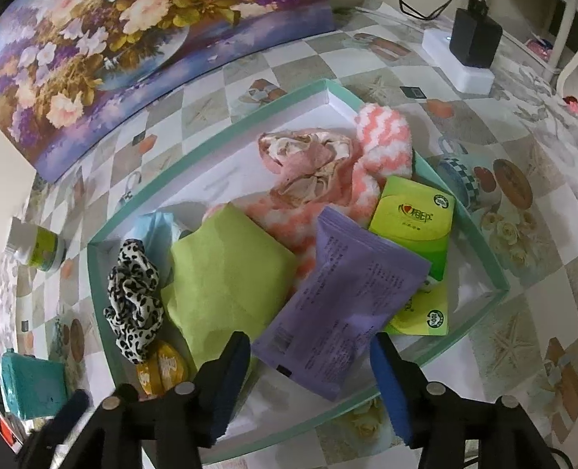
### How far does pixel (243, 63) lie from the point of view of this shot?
Maybe 31.6 centimeters.

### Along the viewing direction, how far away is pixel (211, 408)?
It's roughly 6.3 centimeters from the lens.

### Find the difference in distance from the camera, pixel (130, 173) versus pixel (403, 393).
by 22.1 centimeters

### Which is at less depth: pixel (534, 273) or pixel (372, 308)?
Pixel (372, 308) is nearer.

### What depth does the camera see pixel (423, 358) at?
The camera is 12.8 centimeters from pixel (423, 358).

